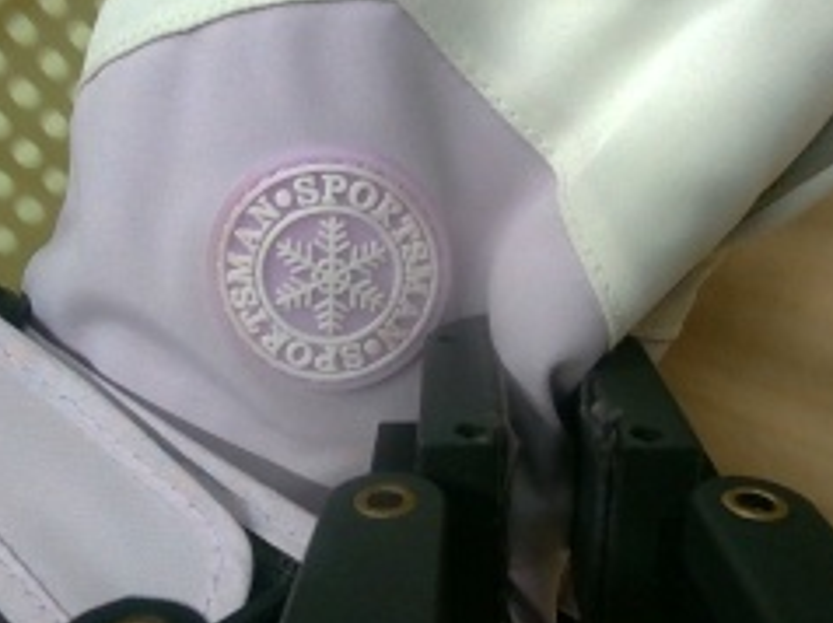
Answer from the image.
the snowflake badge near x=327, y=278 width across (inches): 1.0
